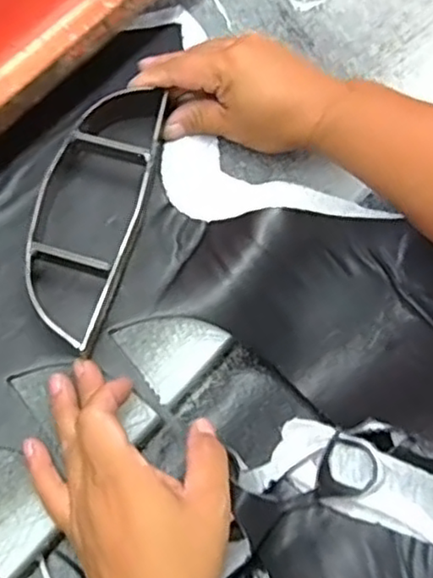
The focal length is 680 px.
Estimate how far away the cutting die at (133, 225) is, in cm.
44.7
